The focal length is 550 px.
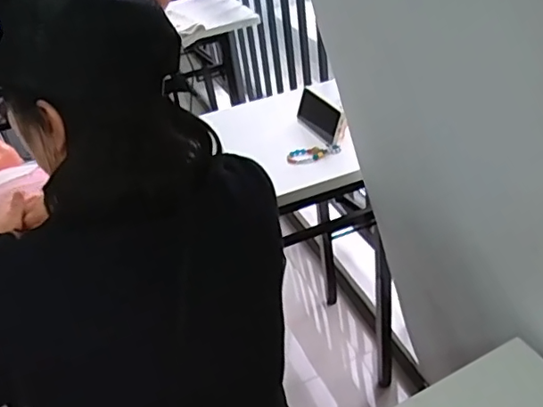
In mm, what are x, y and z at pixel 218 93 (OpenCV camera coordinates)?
(-256, -537, 2707)

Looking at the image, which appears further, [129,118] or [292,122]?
[292,122]

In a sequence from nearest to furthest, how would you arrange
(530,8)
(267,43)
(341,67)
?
(530,8)
(341,67)
(267,43)

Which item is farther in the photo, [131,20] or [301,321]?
[301,321]

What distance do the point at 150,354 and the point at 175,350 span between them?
0.029 m

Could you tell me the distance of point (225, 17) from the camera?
2.156 meters

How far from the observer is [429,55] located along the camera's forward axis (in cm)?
62.5

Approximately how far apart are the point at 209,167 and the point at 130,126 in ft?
0.357

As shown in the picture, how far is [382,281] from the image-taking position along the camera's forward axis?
4.424 ft

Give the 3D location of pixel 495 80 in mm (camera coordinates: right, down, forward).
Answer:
(230, -126, 553)

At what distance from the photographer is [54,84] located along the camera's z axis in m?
0.551

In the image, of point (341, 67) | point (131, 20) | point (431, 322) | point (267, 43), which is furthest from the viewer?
point (267, 43)

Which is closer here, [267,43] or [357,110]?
[357,110]

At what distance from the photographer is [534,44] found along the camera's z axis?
0.493 metres

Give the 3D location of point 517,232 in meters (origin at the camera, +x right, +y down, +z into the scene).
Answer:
(0.278, 0.033, 0.605)

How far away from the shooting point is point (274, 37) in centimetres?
200.9

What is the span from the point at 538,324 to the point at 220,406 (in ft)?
1.333

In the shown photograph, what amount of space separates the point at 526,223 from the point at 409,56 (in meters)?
0.238

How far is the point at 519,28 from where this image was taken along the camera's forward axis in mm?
505

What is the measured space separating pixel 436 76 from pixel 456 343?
0.575 meters

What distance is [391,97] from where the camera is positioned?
72.3 cm

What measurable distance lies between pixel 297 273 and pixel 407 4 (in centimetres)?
171.9

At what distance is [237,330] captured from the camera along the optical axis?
2.250ft
